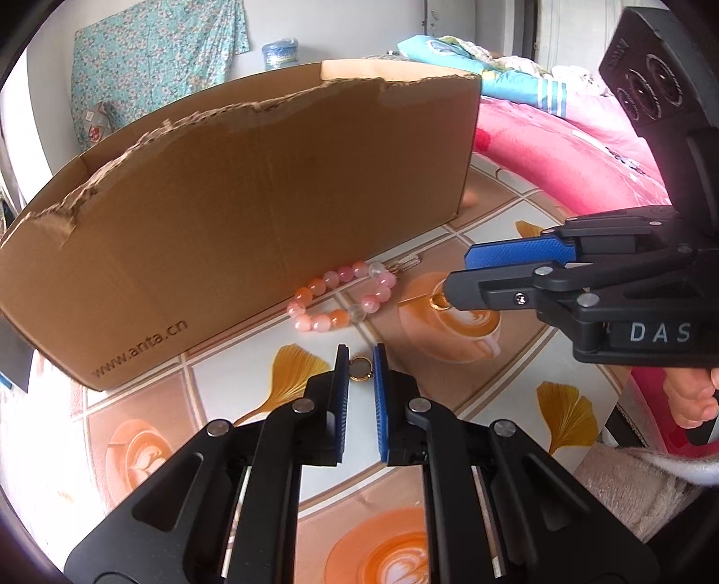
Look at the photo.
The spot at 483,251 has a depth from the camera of 5.4 inches.
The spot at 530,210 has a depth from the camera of 8.4 inches.
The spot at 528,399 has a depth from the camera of 4.4 inches.
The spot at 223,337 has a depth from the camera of 5.7 inches.
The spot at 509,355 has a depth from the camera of 5.1 inches.
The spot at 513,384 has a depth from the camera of 4.7 inches.
